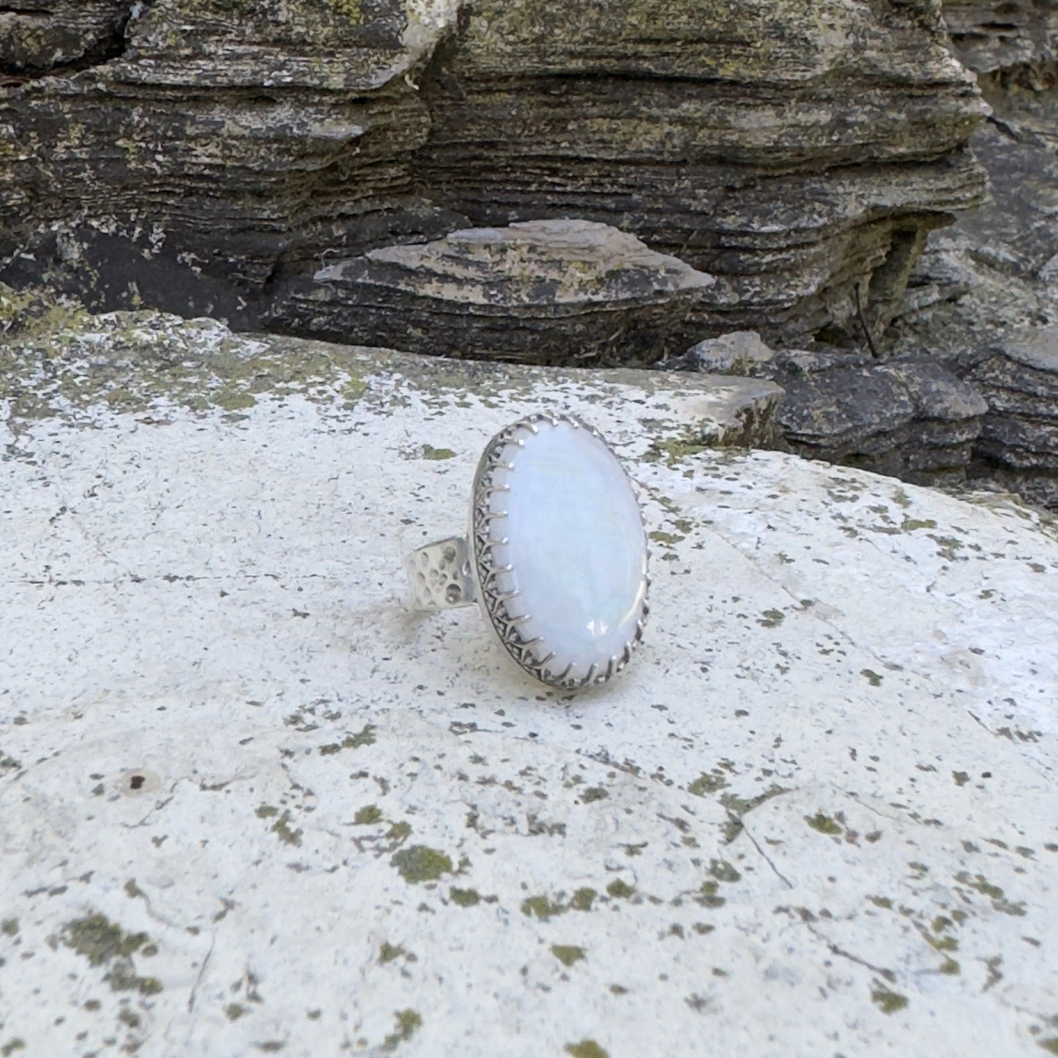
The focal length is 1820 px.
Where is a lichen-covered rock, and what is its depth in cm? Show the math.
Pixel: (506, 296)
Endpoints: (280, 302), (706, 290)
Size in pixels = sqrt((706 - 280)^2 + (302 - 290)^2) = 426 px
Physical size: about 7.0 cm
Depth = focal length * physical size / size in pixels = 1820 * 7.0 / 426 = 29.9 cm
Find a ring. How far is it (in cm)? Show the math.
Pixel: (548, 553)
Endpoints: (527, 418), (567, 689)
Size in pixels = sqrt((567 - 527)^2 + (689 - 418)^2) = 274 px
Physical size: about 2.7 cm
Depth = focal length * physical size / size in pixels = 1820 * 2.7 / 274 = 17.9 cm
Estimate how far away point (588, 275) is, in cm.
30.0
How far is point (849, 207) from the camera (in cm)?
33.7
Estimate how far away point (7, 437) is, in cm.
23.0
